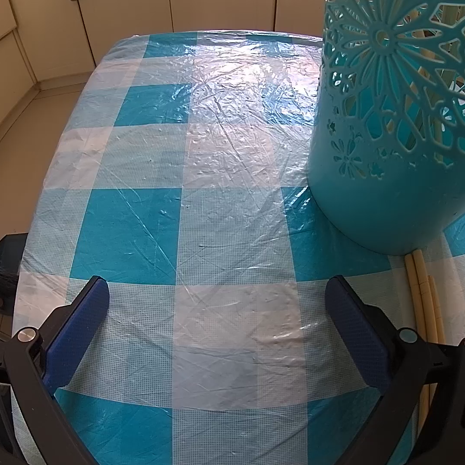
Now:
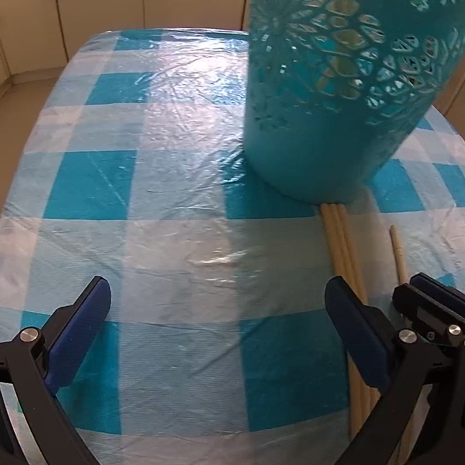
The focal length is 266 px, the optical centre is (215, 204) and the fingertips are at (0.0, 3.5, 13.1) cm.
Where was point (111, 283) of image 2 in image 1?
[160, 364]
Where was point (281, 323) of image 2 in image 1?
[349, 400]
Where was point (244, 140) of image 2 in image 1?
[309, 173]
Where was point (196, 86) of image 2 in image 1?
[245, 100]
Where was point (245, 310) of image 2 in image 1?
[315, 390]
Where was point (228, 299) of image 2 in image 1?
[297, 379]
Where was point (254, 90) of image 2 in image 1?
[334, 123]
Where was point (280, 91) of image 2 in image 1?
[378, 133]
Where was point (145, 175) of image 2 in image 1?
[194, 223]
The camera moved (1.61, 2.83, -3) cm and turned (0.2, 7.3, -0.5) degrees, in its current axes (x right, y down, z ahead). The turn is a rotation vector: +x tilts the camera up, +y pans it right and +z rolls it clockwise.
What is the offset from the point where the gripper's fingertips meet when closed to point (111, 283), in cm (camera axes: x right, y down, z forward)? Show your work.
Match in image 1: (160, 364)
Lens distortion: too large to triangulate
Depth ~ 12.1 cm
Right of the camera ~ -5.2 cm
Down from the camera ~ 3.9 cm
Offset = (right, down, depth) - fingertips = (-5.2, 3.9, 12.1) - (0.0, 3.5, 13.1) = (-5.2, 0.4, -1.0) cm
Is that point where the fingertips would close? no
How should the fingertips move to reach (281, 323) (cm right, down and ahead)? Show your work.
Match in image 1: (349, 400)
Lens distortion: too large to triangulate
Depth ~ 11.7 cm
Right of the camera ~ 3.2 cm
Down from the camera ~ 5.8 cm
Offset = (right, down, depth) - fingertips = (3.2, 5.8, 11.7) - (0.0, 3.5, 13.1) = (3.2, 2.3, -1.4) cm
Is that point where the fingertips would close? no
